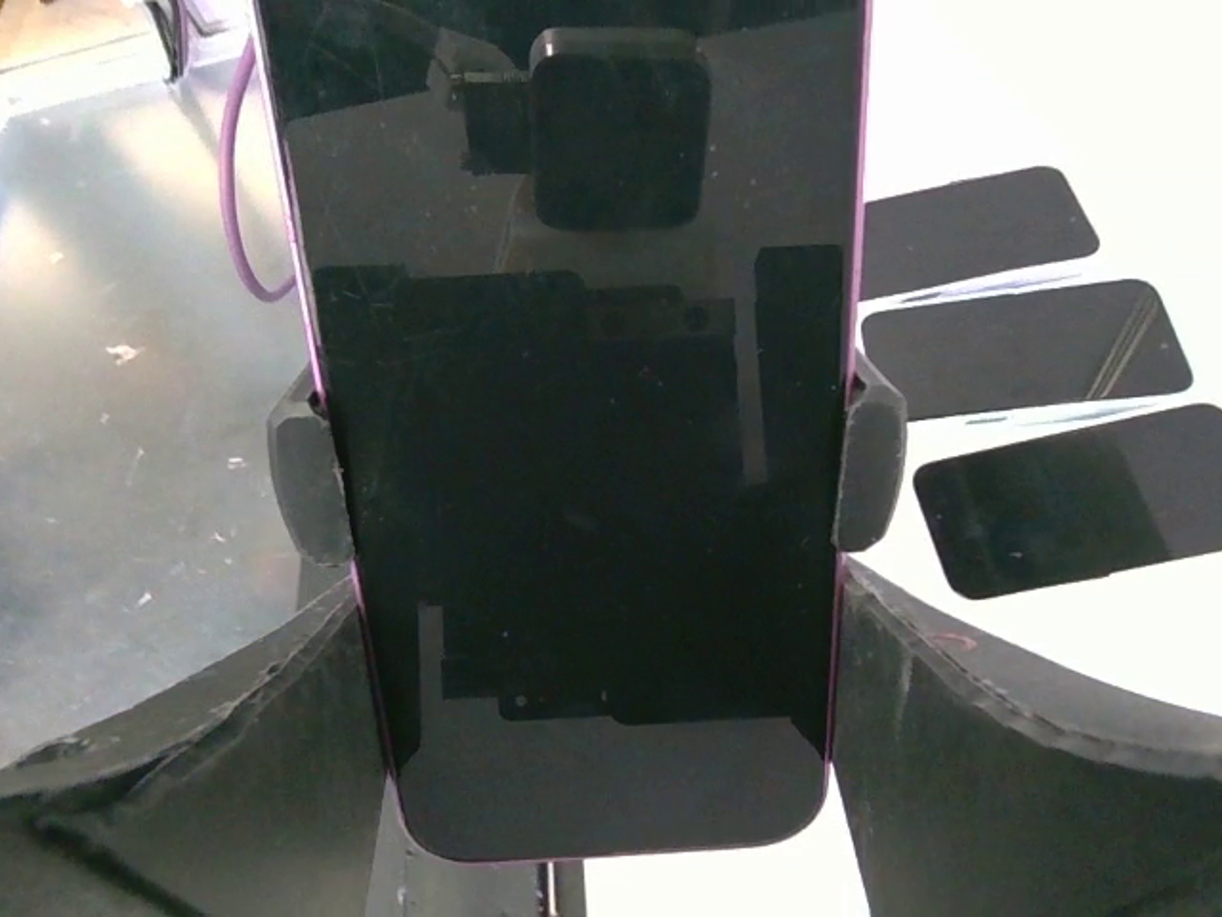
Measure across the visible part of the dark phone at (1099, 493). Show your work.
True size ≈ 7.1 cm
Edges: (1086, 429), (1116, 573)
Size in the image = √((1116 - 1086)² + (573 - 429)²) = 147 px
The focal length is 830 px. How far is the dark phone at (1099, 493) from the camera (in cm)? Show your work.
Distance = focal length · true size / size in the image = 830 · 7.1 / 147 = 40.1 cm
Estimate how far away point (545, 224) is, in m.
0.10
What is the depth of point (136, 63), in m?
0.72
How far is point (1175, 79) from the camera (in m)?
0.48
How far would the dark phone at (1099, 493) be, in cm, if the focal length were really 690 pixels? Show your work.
Distance = focal length · true size / size in the image = 690 · 7.1 / 147 = 33.3 cm
